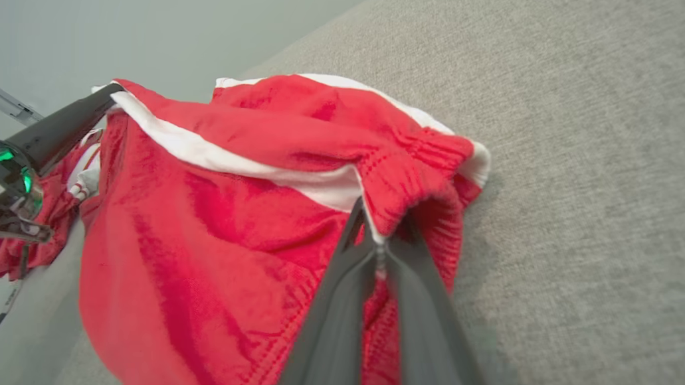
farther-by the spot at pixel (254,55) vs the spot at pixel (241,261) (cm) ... 54
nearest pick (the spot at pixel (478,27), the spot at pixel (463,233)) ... spot at pixel (463,233)
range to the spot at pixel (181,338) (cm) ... 14
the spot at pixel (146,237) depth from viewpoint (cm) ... 18
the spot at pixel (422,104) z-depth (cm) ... 15
